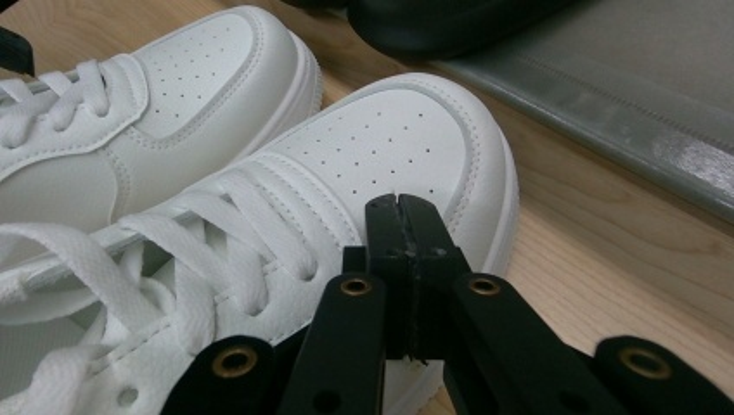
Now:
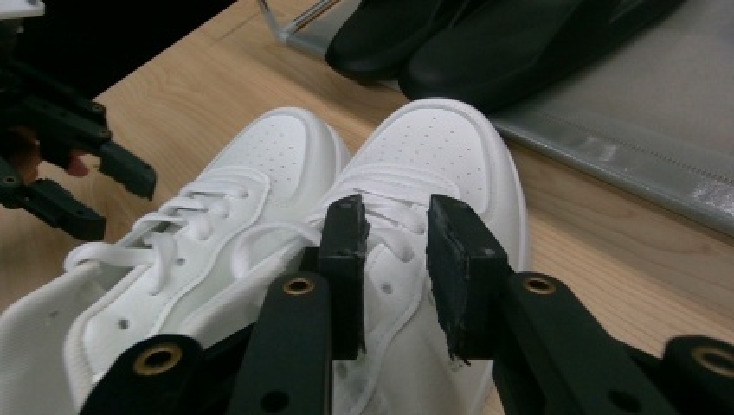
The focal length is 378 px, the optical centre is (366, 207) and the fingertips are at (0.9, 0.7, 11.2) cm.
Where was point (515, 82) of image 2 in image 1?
[495, 16]
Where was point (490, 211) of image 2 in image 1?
[459, 210]
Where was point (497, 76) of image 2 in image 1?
[473, 8]
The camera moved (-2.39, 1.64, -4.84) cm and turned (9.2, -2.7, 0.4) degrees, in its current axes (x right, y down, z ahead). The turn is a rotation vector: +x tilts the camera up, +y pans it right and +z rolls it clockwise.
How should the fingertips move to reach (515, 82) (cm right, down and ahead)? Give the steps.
Match in image 1: (495, 16)
Lens distortion: small
With the camera's turn undone = (495, 16) rotated by (-9.2, 2.7, -0.4) degrees = (505, 84)
Shift in x = 505 - 515 = -10 px
Pixels from centre = 505 - 366 = 139 px
Depth = (focal length * move right - pixels from centre * move ahead) / shift = (378 * (-2.39) - 139 * (-4.84)) / (-10) = (-903.42 - (-672.76)) / (-10) = -230.66 / (-10) = 23.1 cm
Right of the camera = (x - centre x) * depth / focal length = (515 - 366) * 23.1 / 378 = 9.1 cm
Down from the camera = (y - centre y) * depth / focal length = (82 - 207) * 23.1 / 378 = -7.6 cm
From the fingertips = (right, down, depth) - fingertips = (9.1, -7.6, 23.1) - (0.9, 0.7, 11.2) = (8.2, -8.3, 11.9) cm
Between the fingers? no
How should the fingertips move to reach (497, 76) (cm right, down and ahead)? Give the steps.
Match in image 1: (473, 8)
Lens distortion: small
With the camera's turn undone = (473, 8) rotated by (-9.2, 2.7, -0.4) degrees = (483, 77)
Shift in x = 483 - 497 = -14 px
Pixels from centre = 483 - 366 = 117 px
Depth = (focal length * move right - pixels from centre * move ahead) / shift = (378 * (-2.39) - 117 * (-4.84)) / (-14) = (-903.42 - (-566.28)) / (-14) = -337.14 / (-14) = 24.1 cm
Right of the camera ≈ 8.5 cm
Down from the camera ≈ -8.4 cm
From the fingertips = (right, down, depth) - fingertips = (8.5, -8.4, 24.1) - (0.9, 0.7, 11.2) = (7.6, -9.1, 12.9) cm
Between the fingers? no
